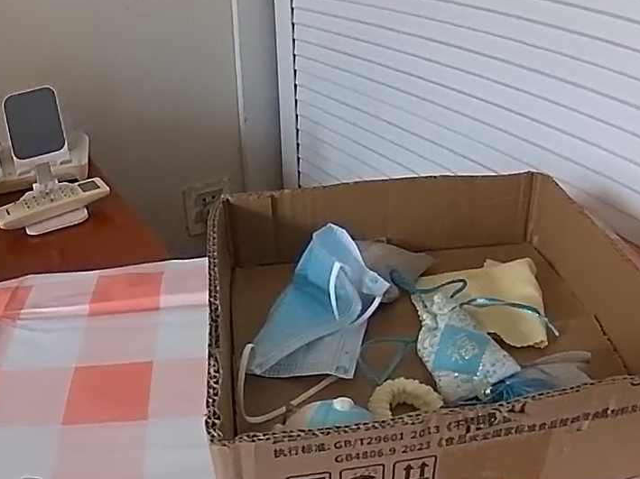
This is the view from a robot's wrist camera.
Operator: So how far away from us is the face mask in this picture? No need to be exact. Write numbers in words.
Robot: Forty-two centimetres.
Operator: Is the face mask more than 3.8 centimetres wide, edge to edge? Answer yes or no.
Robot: Yes.
